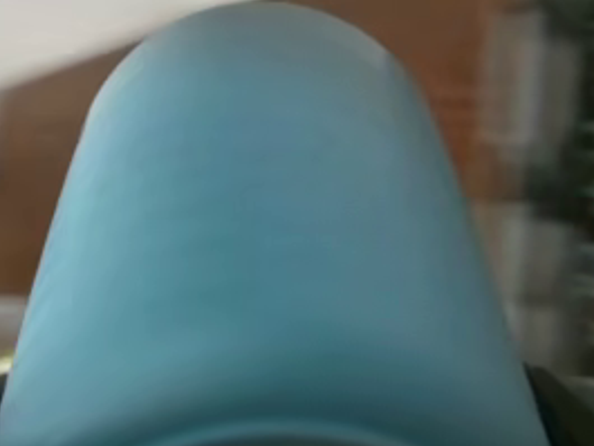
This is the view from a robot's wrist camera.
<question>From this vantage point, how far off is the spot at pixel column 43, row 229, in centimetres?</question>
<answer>81.8 centimeters</answer>
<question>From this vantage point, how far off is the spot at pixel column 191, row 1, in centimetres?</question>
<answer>68.5 centimeters</answer>
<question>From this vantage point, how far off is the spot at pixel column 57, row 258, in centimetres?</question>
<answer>9.3 centimeters</answer>
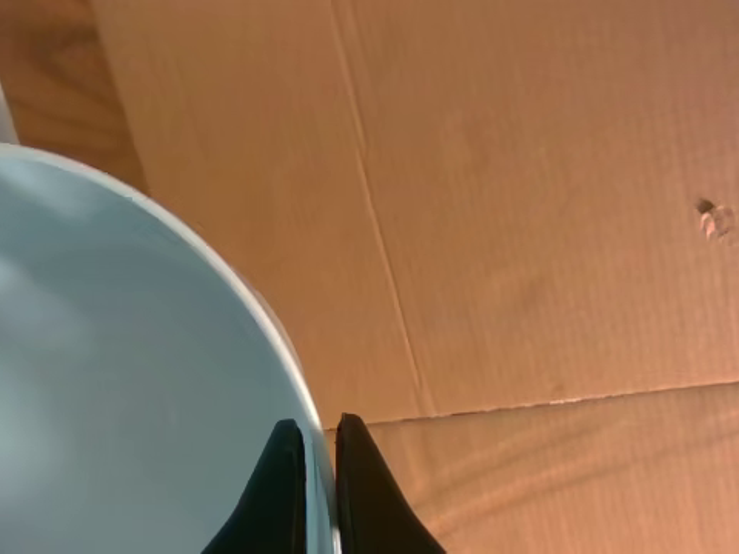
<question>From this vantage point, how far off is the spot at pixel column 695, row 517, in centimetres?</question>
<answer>35.9 centimeters</answer>
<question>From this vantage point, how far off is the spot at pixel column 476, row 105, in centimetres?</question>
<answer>31.6 centimeters</answer>
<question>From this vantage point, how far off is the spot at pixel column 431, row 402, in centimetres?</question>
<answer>37.2 centimeters</answer>
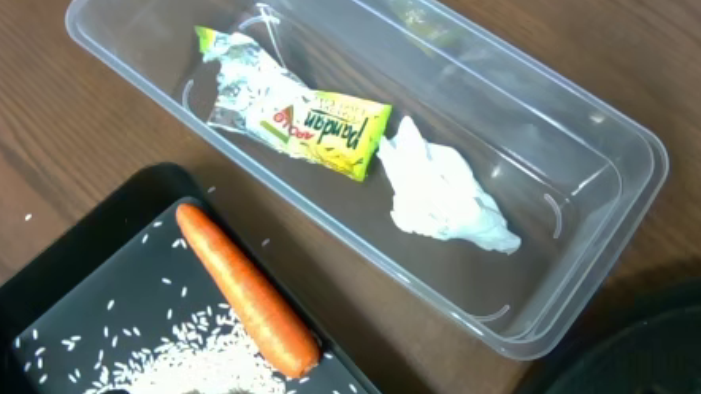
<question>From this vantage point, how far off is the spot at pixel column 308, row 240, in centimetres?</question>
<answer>35.5 centimeters</answer>
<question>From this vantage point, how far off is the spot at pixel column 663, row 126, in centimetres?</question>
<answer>34.7 centimeters</answer>
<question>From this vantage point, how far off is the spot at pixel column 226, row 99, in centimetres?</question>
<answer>36.9 centimeters</answer>
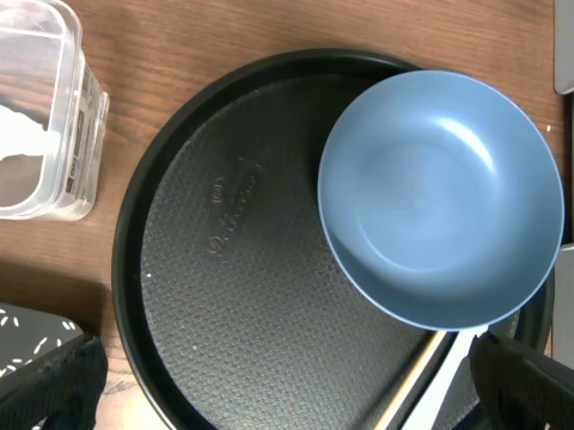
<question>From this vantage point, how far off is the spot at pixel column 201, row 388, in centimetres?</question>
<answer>29.8 centimeters</answer>
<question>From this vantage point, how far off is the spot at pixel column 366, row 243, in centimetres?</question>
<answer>32.7 centimeters</answer>
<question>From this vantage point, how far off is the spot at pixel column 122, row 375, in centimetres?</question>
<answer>29.4 centimeters</answer>
